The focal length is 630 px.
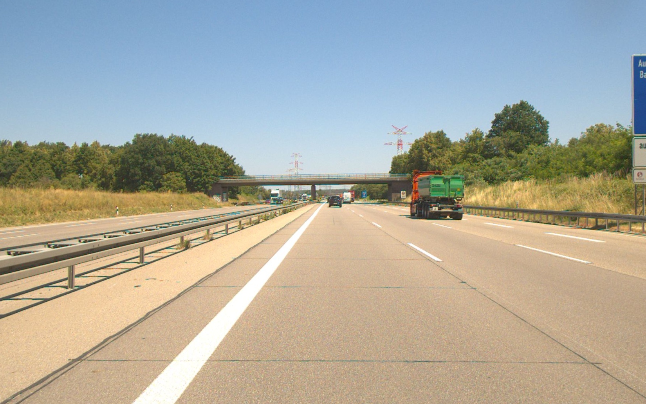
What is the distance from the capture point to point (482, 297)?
973 centimetres

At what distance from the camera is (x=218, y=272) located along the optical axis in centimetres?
1285

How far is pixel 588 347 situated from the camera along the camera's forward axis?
21.5 feet

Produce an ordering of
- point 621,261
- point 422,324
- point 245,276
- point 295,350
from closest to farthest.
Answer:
point 295,350 → point 422,324 → point 245,276 → point 621,261

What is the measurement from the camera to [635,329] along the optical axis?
24.6 ft

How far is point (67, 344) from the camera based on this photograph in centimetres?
658

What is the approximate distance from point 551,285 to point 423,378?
264 inches

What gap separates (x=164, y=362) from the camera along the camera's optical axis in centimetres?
588

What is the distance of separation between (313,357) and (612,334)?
3.57 metres

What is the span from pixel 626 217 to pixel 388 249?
58.8 ft

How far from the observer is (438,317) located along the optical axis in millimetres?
8111

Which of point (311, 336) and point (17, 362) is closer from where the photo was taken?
point (17, 362)

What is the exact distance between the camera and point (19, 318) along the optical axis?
26.5 feet

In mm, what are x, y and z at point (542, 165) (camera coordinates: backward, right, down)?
(-72208, 25389, -3985)

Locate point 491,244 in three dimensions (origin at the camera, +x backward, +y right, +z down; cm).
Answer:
(-2107, 567, 136)

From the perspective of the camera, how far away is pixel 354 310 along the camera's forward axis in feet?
28.2

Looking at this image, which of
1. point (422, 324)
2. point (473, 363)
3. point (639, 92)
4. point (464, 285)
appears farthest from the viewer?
point (639, 92)

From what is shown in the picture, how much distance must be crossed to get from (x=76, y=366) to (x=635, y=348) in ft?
18.2

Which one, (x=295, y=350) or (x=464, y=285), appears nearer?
(x=295, y=350)

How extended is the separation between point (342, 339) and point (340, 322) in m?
0.81

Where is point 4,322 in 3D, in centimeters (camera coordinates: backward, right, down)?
(-783, -385, 139)

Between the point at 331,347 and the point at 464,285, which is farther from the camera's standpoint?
the point at 464,285

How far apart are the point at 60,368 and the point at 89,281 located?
621 cm
